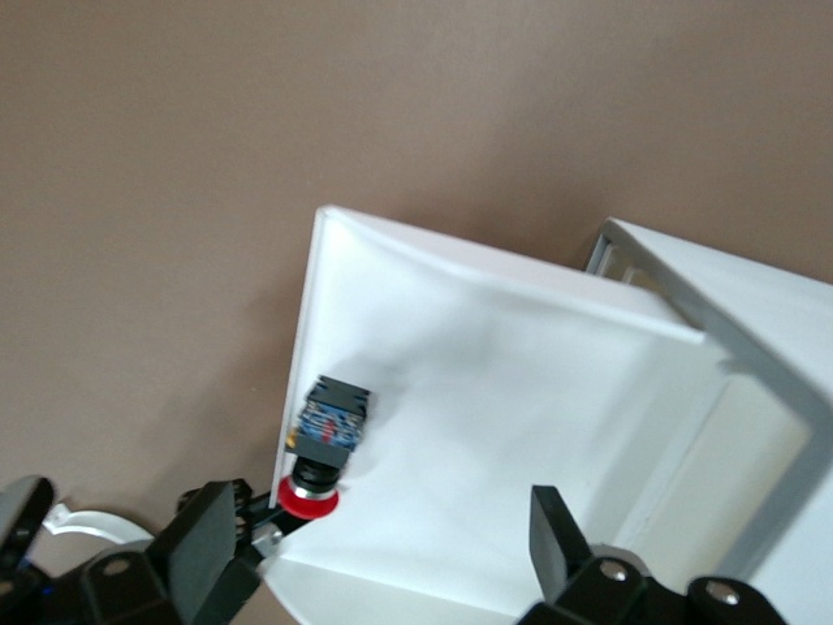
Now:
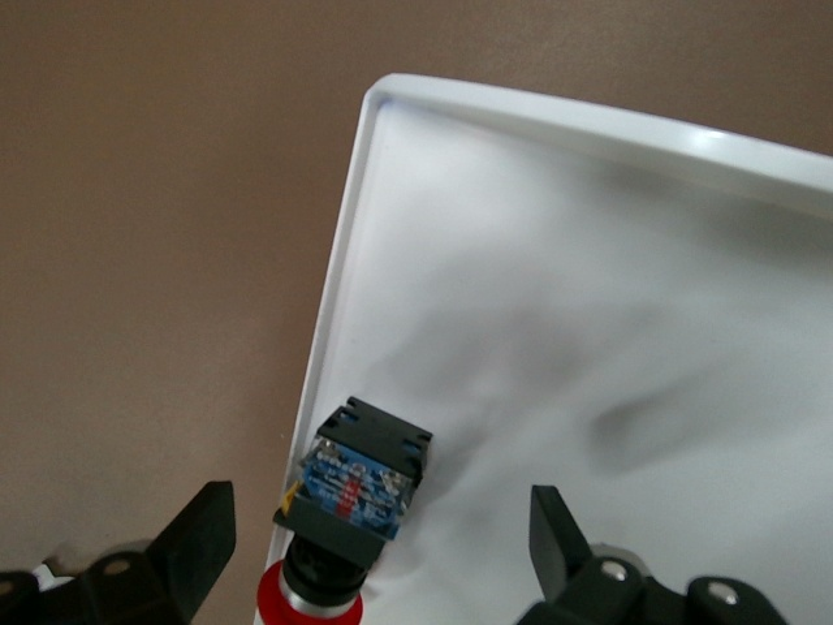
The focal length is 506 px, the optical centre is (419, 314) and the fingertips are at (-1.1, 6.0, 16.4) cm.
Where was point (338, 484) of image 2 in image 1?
[320, 424]
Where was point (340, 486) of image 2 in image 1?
[322, 425]
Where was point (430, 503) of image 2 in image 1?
[375, 429]
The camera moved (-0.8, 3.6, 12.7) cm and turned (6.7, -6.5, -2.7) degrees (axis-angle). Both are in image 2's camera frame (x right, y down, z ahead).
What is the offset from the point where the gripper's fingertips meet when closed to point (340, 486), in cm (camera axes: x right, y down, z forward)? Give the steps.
Same point in image 1: (322, 425)
Lens distortion: small, but the parallax is too slight for a reliable depth
Estimated depth ≈ 15.7 cm
Right of the camera = (x − centre x) × depth ÷ focal length = (340 − 419) × 15.7 ÷ 506 = -2.5 cm
Down from the camera = (y − centre y) × depth ÷ focal length = (486 − 314) × 15.7 ÷ 506 = 5.3 cm
From the fingertips = (right, down, depth) − fingertips = (-2.5, 5.3, 15.7) − (-1.1, 6.0, 16.4) = (-1.4, -0.7, -0.7) cm
Would closing now pinch that exact spot? yes
